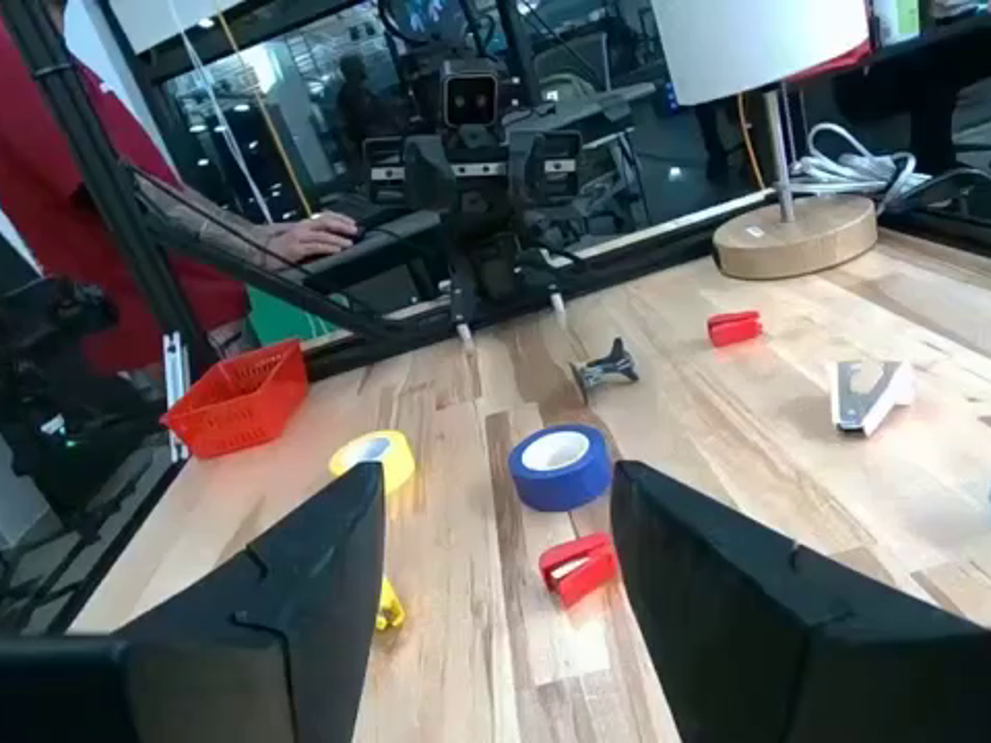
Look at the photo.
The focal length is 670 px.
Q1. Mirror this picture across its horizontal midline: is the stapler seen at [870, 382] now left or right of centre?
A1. right

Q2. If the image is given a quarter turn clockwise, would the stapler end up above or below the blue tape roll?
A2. below

